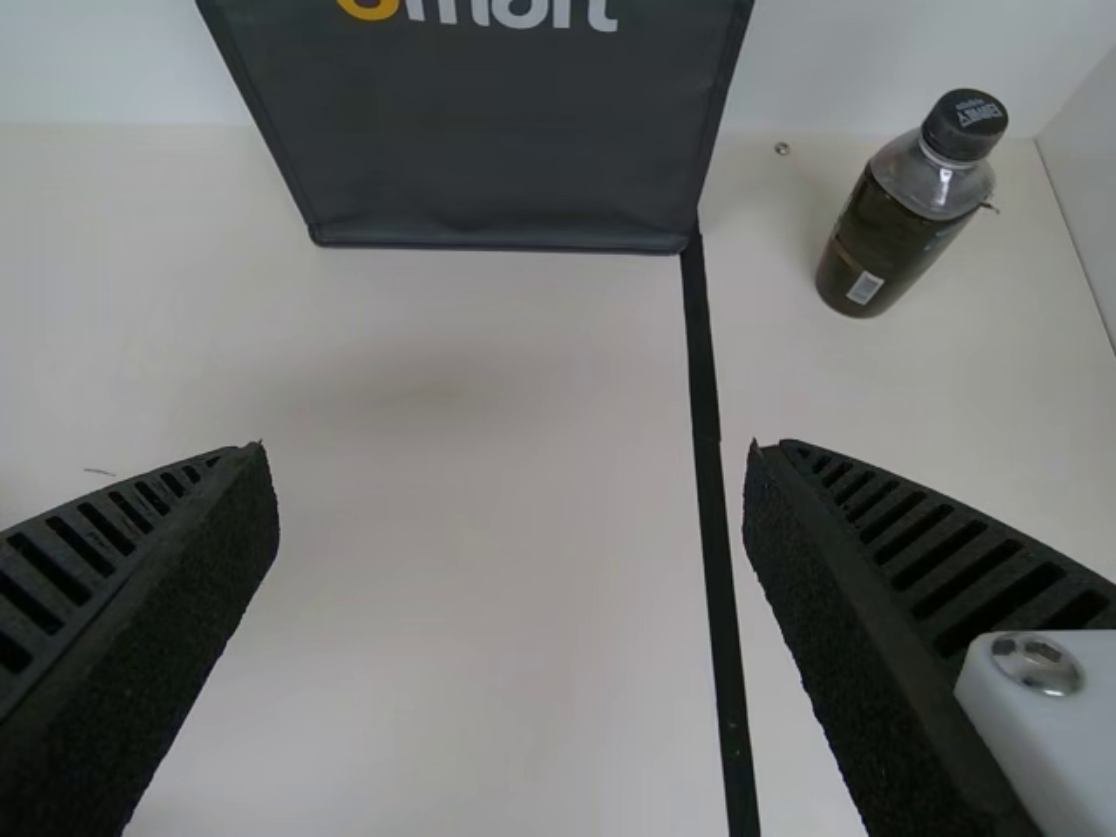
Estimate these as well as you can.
As the camera sees it, on which side, left or right, is the bottle @ (928, 182) free to be touched without a sideways swipe also catching the black strip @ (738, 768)?

right

If the image were cropped to keep only x < width / 2, would the black strip be cut out?

yes

Which is safer from a crop that removes the top part of the photo, the bottle @ (928, 182) or the black strip?

the black strip

Cropping in from just one edge, from which edge, top or bottom, would the bottle @ (928, 182) survive longer than the black strip?

bottom

Suppose a half-photo thumbnail must include the bottle @ (928, 182). Which half, right or left, should it show?

right

